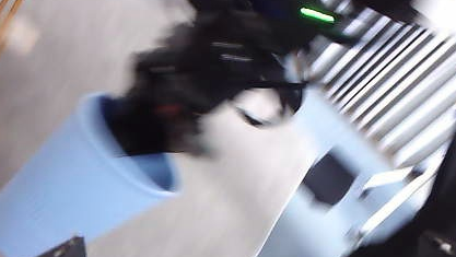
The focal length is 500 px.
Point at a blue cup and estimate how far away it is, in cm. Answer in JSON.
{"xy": [81, 187], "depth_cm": 33.3}
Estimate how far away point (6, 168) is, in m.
0.48
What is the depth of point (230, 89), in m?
0.35
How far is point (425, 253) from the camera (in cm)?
12.9
